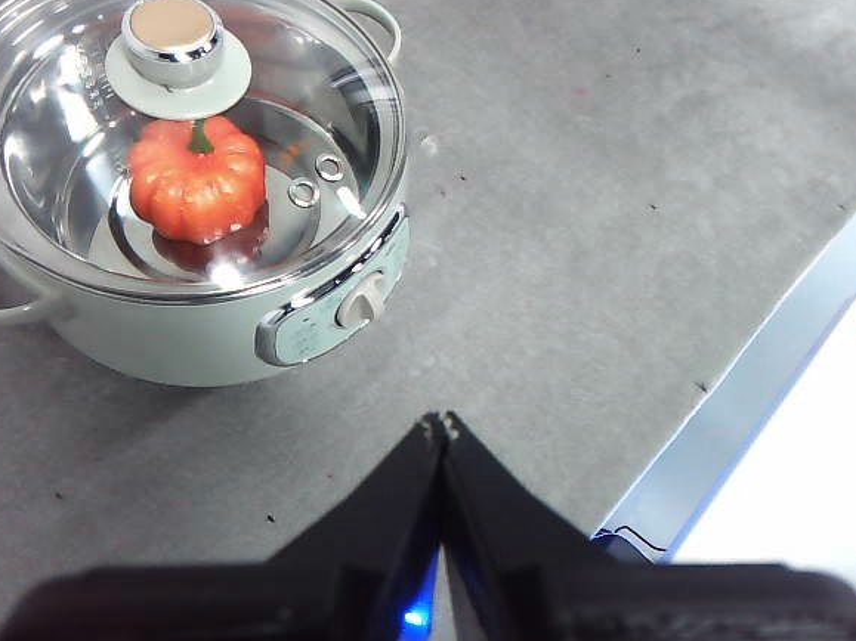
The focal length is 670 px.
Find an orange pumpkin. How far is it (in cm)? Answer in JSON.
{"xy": [195, 180], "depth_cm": 39.3}
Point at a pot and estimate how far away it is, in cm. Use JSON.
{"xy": [222, 306], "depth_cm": 33.8}
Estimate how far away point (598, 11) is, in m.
0.676
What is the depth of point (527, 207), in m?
0.552
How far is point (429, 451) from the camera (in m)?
0.111
